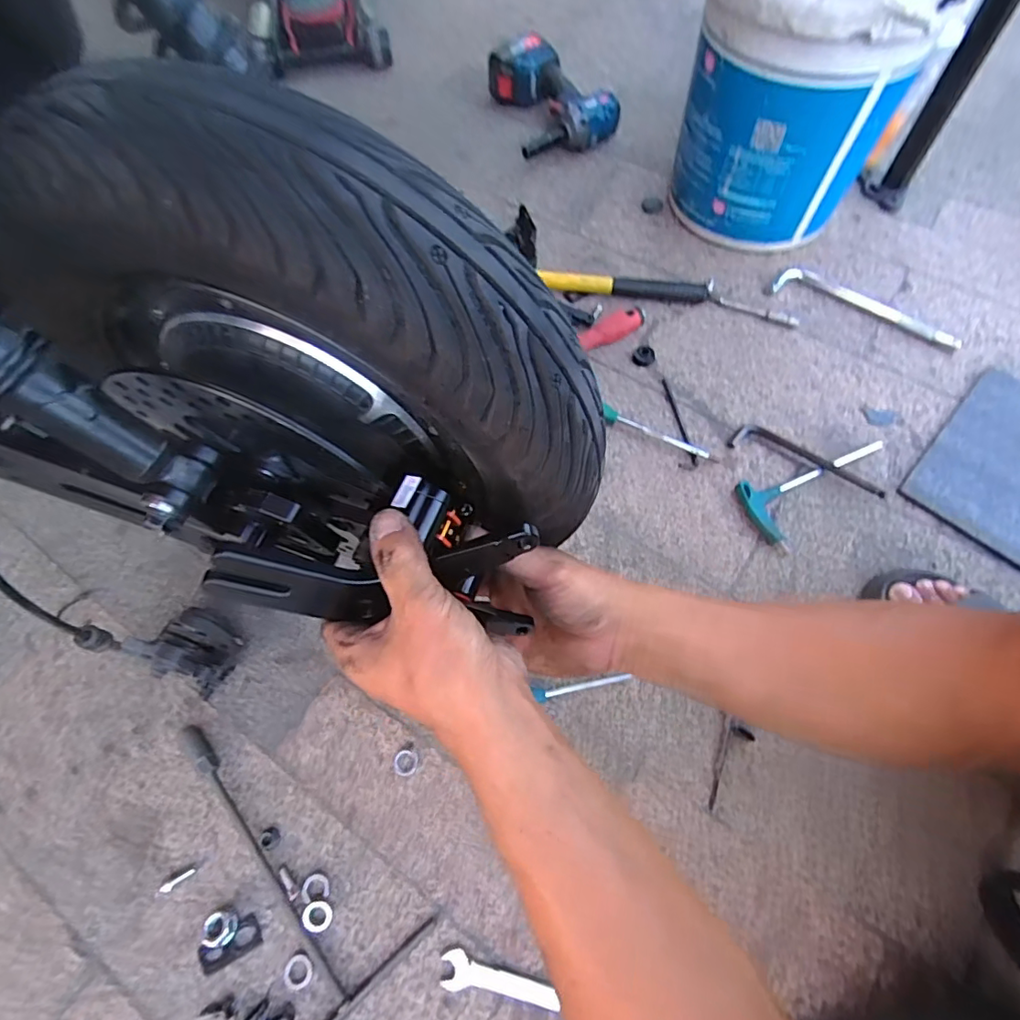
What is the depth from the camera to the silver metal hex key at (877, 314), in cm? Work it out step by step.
Edges: (772, 281), (961, 340)
True size across the view ≈ 27.5 cm
Apparent size = √((961 - 772)² + (340 - 281)²) = 198 px
Focal length ≈ 550 px
Distance = focal length × true size / apparent size = 550 × 27.5 / 198 = 76.4 cm
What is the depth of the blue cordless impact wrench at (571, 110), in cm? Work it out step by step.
Edges: (523, 34), (585, 152)
True size across the view ≈ 22.8 cm
Apparent size = √((585 - 523)² + (152 - 34)²) = 133 px
Distance = focal length × true size / apparent size = 550 × 22.8 / 133 = 94.3 cm
